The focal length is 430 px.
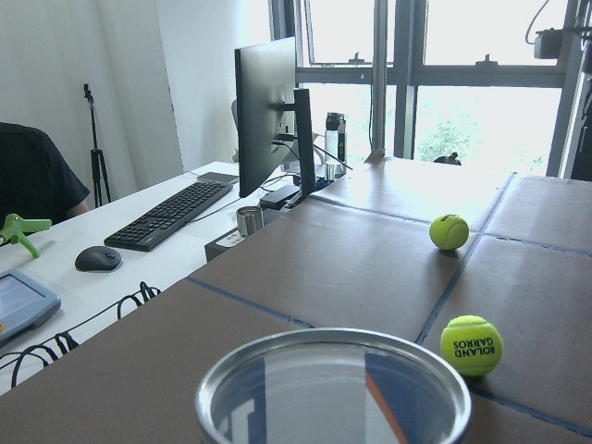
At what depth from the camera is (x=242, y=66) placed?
2.931ft

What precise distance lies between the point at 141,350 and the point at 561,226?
803 mm

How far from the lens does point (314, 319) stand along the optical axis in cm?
62.6

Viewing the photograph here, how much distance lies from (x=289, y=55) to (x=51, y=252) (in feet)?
2.691

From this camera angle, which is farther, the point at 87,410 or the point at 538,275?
the point at 538,275

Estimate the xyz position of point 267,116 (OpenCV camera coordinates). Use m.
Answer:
(-0.071, -0.270, 1.071)

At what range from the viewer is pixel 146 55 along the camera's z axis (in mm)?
2169

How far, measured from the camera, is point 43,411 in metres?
0.497

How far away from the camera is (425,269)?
73.4 cm

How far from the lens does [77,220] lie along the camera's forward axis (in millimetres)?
1267

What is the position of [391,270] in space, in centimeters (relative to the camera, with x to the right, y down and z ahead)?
(16.3, 7.9, 73.7)

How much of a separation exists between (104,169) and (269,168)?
1827mm

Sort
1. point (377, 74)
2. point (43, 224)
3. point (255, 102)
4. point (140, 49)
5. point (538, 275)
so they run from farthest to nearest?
point (140, 49) → point (377, 74) → point (43, 224) → point (255, 102) → point (538, 275)

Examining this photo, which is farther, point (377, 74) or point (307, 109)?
point (377, 74)

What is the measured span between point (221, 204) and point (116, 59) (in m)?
1.452

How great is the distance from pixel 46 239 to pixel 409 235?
95.1 centimetres

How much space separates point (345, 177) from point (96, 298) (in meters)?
0.689

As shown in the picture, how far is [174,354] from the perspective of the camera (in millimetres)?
574

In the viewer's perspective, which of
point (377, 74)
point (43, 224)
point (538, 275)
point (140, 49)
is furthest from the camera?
point (140, 49)

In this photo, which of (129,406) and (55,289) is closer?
(129,406)

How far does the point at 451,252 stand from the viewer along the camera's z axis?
781mm

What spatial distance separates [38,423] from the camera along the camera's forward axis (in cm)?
48.1

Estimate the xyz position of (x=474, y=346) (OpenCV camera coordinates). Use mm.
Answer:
(201, 137, 485)
